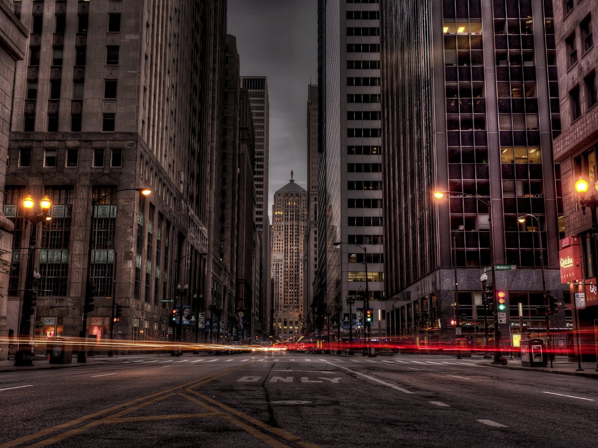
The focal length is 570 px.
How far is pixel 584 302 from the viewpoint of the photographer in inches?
1072

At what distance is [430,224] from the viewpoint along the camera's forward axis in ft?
224

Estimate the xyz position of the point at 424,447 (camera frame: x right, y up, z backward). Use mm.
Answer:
(1381, -2465, -6328)

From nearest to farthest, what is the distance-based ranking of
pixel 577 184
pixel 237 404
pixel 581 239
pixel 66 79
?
pixel 237 404 → pixel 577 184 → pixel 581 239 → pixel 66 79

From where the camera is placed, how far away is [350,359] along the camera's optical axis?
42.9m

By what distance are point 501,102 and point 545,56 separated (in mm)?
7849

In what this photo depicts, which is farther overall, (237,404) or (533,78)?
(533,78)

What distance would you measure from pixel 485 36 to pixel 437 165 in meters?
16.8

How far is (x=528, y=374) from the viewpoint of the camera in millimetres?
24104

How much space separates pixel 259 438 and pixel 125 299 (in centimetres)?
5530

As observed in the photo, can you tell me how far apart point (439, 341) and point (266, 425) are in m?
60.2

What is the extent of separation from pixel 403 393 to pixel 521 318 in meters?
46.7

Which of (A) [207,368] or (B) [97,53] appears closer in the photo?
(A) [207,368]

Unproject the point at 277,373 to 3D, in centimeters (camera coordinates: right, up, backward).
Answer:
(-77, -538, -2060)

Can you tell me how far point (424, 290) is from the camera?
234ft

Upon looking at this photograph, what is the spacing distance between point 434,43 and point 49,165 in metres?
46.2

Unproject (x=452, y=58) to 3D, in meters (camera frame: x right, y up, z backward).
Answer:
(18.16, 19.60, -68.20)

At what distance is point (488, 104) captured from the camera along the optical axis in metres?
66.2

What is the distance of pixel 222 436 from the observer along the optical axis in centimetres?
667

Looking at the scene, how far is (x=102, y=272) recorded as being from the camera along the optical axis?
59.5 meters

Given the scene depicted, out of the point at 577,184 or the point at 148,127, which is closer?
the point at 577,184

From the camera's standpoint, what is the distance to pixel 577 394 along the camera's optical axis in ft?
44.4

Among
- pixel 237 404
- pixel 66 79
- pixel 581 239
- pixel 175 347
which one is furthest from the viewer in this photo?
pixel 66 79
